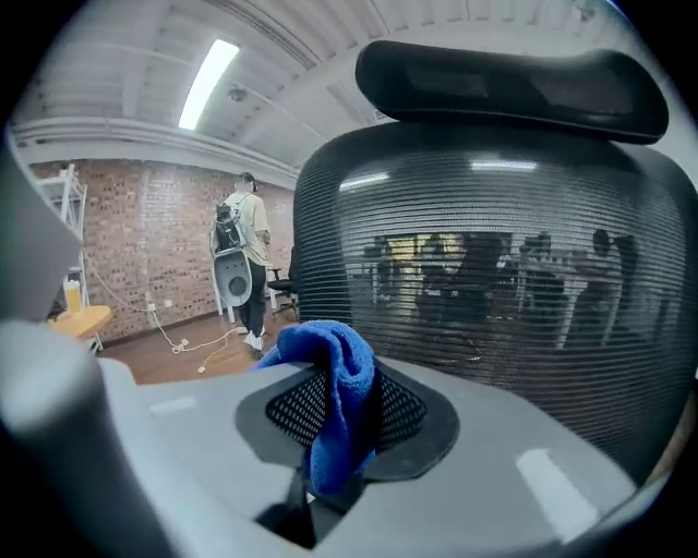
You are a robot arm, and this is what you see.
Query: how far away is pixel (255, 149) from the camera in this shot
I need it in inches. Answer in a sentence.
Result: I'd say 94.9 inches.
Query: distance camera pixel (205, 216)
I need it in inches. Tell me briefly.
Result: 78.0 inches.
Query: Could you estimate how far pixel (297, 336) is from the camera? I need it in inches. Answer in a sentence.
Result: Its depth is about 3.3 inches.
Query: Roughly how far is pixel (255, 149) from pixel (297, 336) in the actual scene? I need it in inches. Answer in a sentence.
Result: They're about 149.5 inches apart.
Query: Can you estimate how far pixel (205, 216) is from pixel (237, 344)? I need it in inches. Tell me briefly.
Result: About 79.9 inches apart.
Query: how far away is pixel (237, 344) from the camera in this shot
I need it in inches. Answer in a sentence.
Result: Its depth is about 57.2 inches.
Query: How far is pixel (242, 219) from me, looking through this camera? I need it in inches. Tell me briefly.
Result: Maybe 45.9 inches.
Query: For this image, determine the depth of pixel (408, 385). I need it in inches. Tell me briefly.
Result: Somewhere near 2.8 inches.
